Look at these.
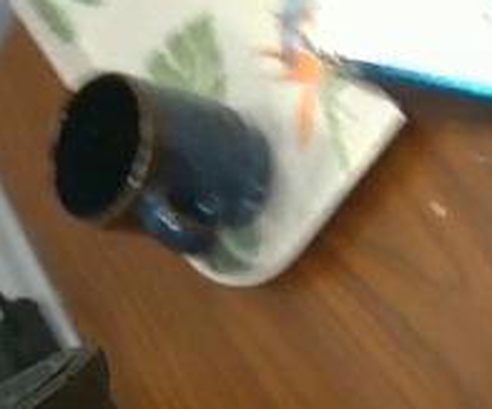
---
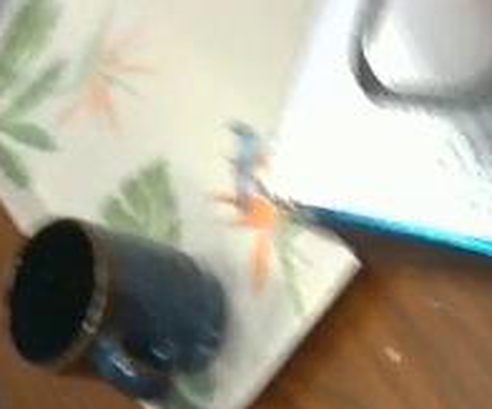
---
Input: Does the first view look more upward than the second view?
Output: no
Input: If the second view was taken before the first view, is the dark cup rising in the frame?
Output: yes
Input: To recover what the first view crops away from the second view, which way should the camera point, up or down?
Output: up
